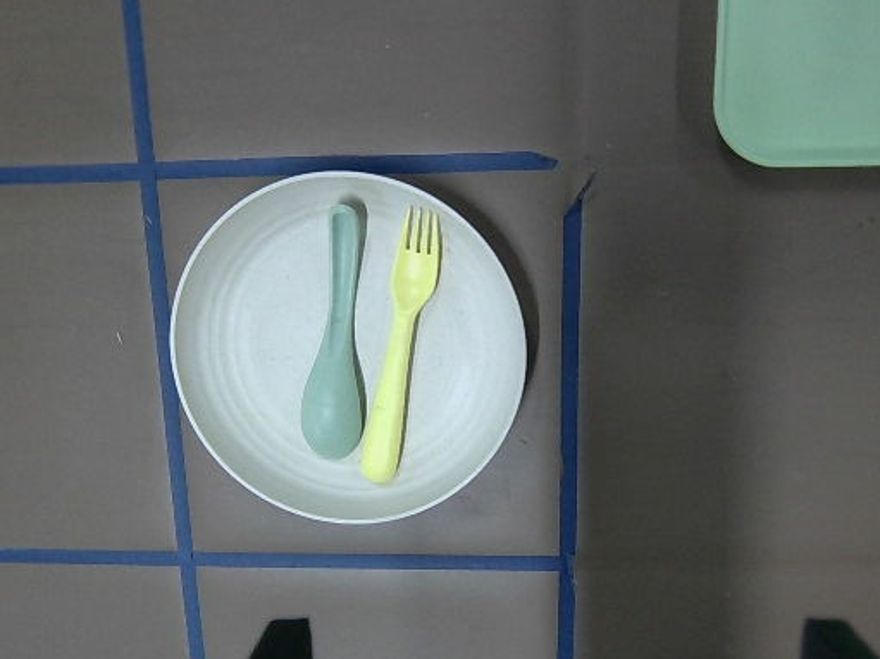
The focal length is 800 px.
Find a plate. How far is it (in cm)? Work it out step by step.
Pixel: (252, 298)
Opposite edges: (171, 347), (526, 347)
Apparent size = 526 − 171 = 355 px
Actual size ≈ 20.2 cm
Depth = focal length × actual size ÷ apparent size = 800 × 20.2 ÷ 355 = 45.5 cm
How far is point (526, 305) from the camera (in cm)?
45.9
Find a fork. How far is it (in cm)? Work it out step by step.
Pixel: (421, 238)
Opposite edges: (373, 480), (427, 210)
Apparent size = √((427 − 373)² + (480 − 210)²) = 275 px
Actual size ≈ 16.0 cm
Depth = focal length × actual size ÷ apparent size = 800 × 16.0 ÷ 275 = 46.5 cm
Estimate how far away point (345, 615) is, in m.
0.509
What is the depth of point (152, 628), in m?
0.520
